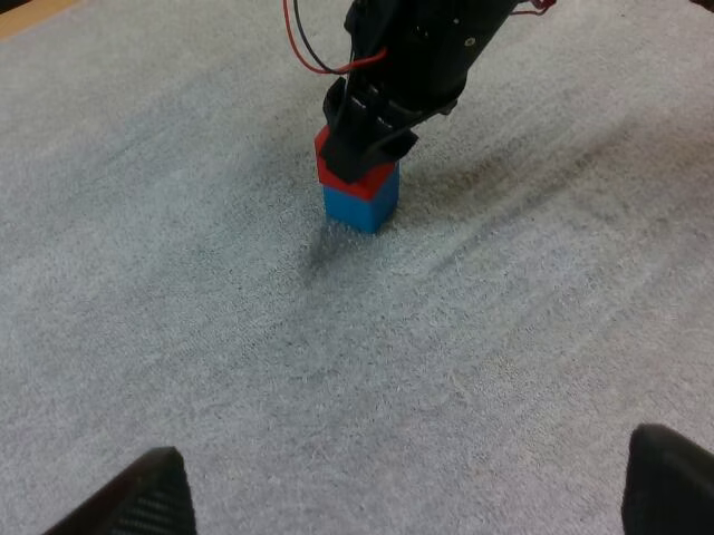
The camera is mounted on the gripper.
the spot at <495, 389> observed depth = 410 mm
the spot at <504, 475> observed depth = 380 mm
the spot at <10, 466> distance from the spot at <514, 163> = 392 mm
more distant of the spot at <685, 202> / the spot at <560, 344> = The spot at <685, 202>
